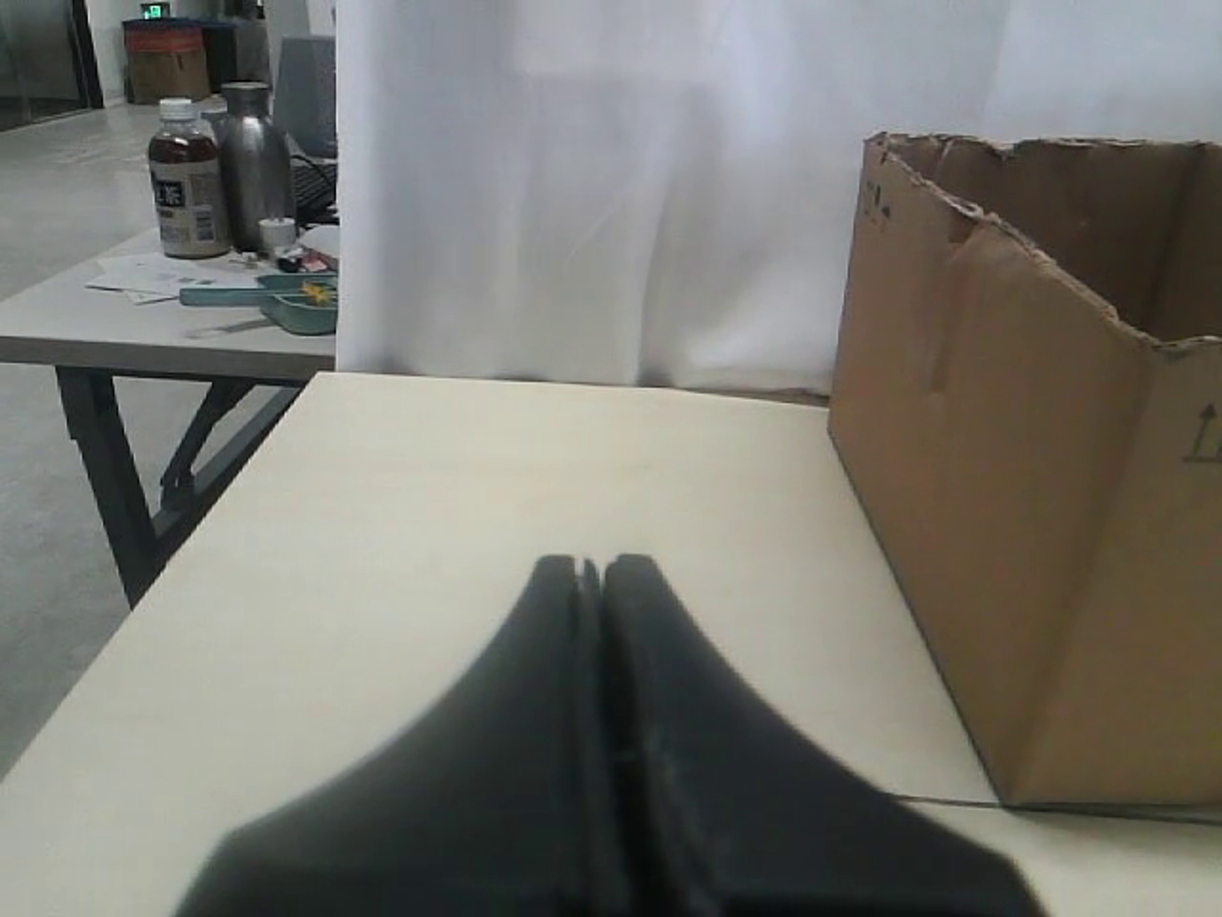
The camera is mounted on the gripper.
When adding a border on one side to centre the bottle at (189, 178), which side gets the border, right or left?
Options: left | right
left
To get the bottle at (189, 178) more centred, should the arm rotate the camera a bit right?
Options: no | yes
no
